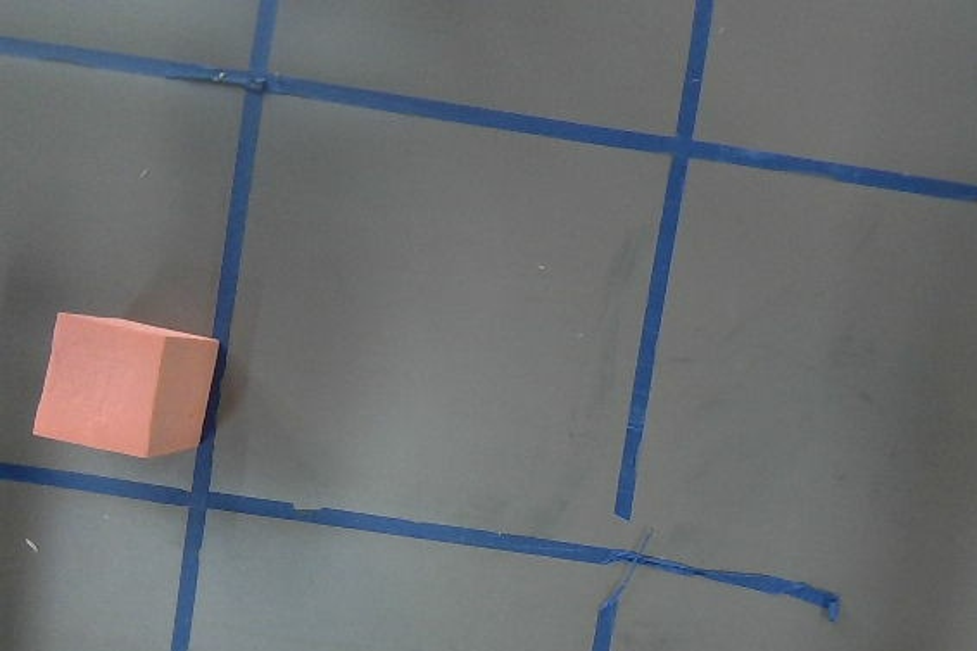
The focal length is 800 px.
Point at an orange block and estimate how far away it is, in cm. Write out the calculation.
Pixel: (128, 384)
Opposite edges: (113, 450), (140, 323)
Span in the image = √((140 − 113)² + (450 − 323)²) = 130 px
Physical span ≈ 6.6 cm
Depth = focal length × physical span / span in the image = 800 × 6.6 / 130 = 40.6 cm
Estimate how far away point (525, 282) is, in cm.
46.2
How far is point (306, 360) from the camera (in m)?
0.463
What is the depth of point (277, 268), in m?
0.459
